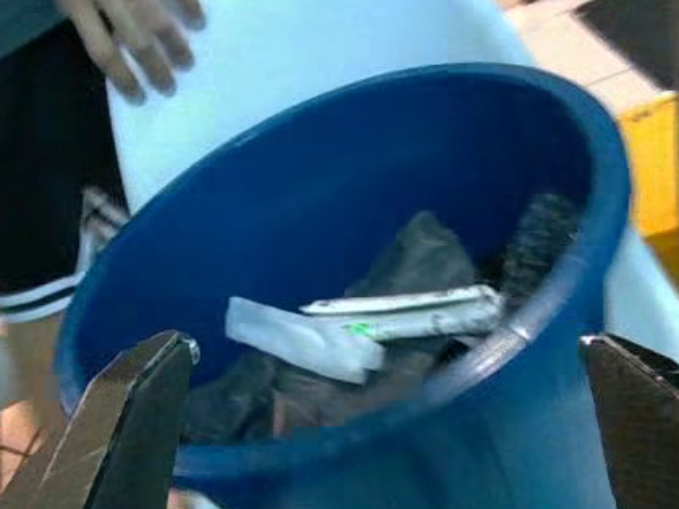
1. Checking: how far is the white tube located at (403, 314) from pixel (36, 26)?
31.1cm
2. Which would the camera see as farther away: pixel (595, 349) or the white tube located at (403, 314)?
the white tube located at (403, 314)
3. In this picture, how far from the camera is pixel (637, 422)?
9.1cm
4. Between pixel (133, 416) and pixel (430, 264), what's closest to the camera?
pixel (133, 416)
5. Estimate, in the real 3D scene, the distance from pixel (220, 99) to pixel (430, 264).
20.1cm
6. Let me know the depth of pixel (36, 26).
44.5cm
